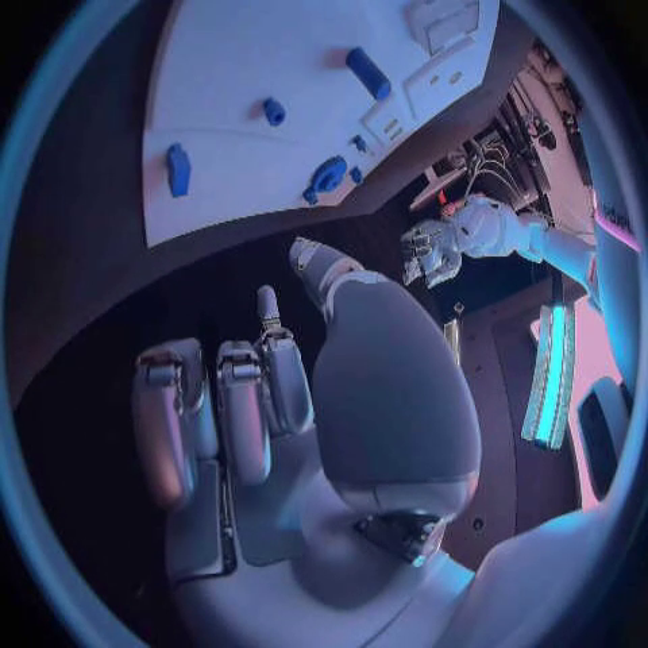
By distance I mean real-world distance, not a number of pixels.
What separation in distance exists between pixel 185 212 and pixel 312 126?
0.486ft

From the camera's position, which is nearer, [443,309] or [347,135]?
[347,135]

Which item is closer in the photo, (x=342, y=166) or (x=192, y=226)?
(x=192, y=226)

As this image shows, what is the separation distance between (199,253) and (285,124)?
194 mm

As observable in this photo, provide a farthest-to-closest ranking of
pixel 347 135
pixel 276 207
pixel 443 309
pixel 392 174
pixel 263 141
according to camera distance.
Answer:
1. pixel 443 309
2. pixel 392 174
3. pixel 276 207
4. pixel 347 135
5. pixel 263 141

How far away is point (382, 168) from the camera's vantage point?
354 millimetres

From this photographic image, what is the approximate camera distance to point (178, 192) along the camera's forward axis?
0.092 m

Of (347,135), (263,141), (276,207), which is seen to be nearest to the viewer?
(263,141)

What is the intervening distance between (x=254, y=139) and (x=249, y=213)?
113 millimetres

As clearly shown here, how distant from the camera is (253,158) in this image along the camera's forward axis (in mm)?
145

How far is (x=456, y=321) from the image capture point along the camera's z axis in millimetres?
2372

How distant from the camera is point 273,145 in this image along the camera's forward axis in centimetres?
14.4

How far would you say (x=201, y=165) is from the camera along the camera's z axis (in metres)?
0.111

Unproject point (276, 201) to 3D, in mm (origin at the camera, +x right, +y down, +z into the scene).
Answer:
(-65, -149, 248)

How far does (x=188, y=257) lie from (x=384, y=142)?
1.101 ft

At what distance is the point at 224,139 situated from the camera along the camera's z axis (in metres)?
0.105

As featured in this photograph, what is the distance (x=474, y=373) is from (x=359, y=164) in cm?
217.8

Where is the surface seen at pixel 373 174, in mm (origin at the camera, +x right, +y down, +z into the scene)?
(128, -283, 365)

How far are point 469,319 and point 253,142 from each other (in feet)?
10.107

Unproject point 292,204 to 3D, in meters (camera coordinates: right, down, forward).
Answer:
(-0.046, -0.165, 0.285)

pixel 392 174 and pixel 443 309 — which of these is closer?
pixel 392 174

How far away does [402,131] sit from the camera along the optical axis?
22.0 cm

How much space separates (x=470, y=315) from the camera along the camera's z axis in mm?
2214
